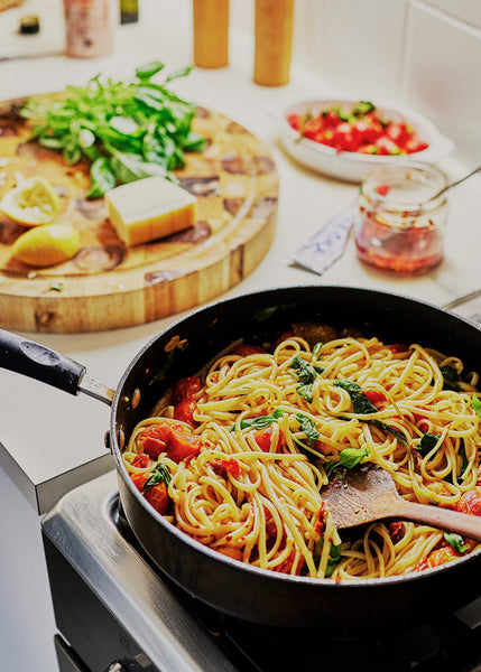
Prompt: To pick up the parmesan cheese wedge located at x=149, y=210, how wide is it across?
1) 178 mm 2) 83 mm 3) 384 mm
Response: 2

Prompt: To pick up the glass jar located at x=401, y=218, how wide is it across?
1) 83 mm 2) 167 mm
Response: 1

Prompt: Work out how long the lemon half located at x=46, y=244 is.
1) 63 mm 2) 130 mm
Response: 1

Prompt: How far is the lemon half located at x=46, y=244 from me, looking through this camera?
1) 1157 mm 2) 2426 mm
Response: 1

